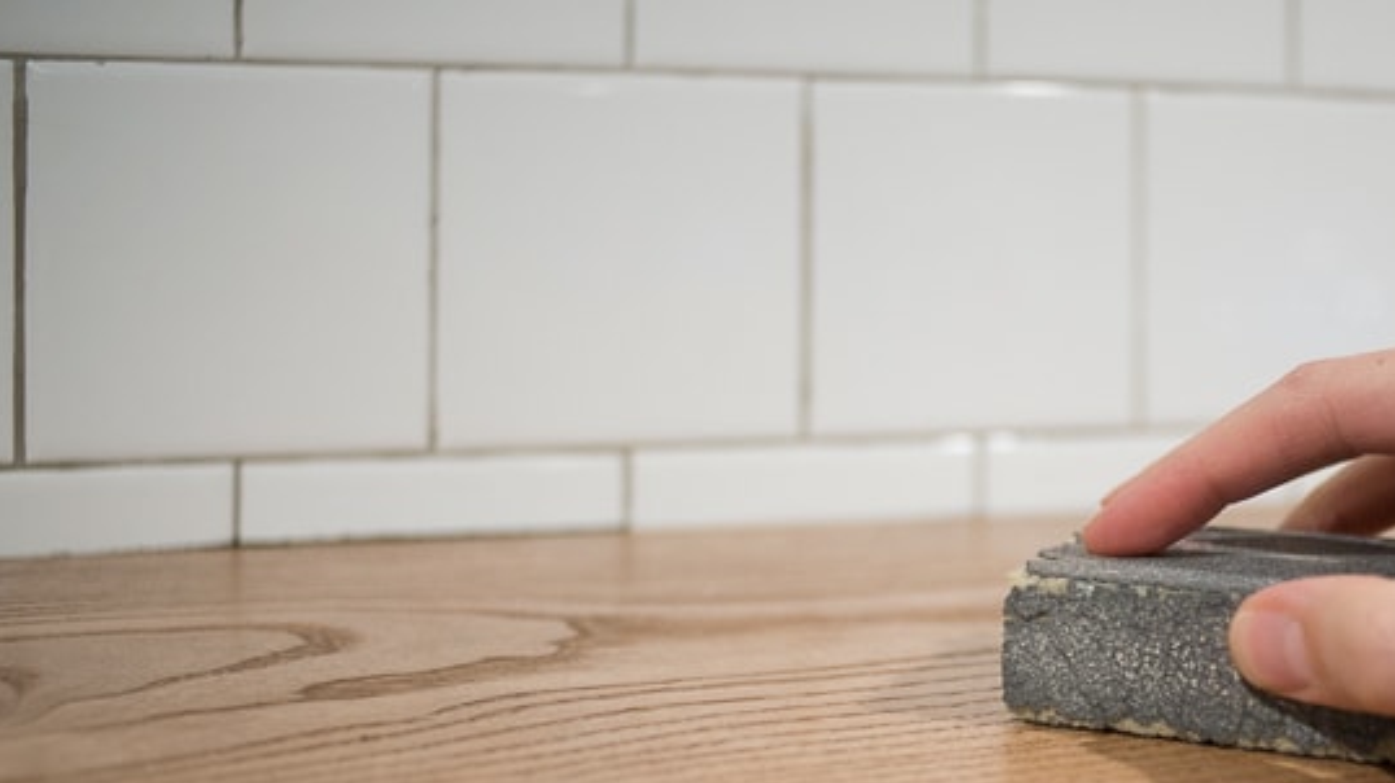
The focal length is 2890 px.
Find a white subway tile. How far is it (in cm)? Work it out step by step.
Position in the image: (224, 260)
Endpoints: (27, 307), (426, 213)
Apparent span = √((426 − 27)² + (307 − 213)²) = 410 px
Real span ≈ 10.9 cm
Distance from the camera = focal length × real span ÷ apparent span = 2890 × 10.9 ÷ 410 = 76.8 cm
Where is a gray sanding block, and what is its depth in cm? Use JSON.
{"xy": [1199, 688], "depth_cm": 51.5}
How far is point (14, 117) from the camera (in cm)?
73.8
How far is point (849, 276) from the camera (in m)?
0.833
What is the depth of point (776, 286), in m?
0.825
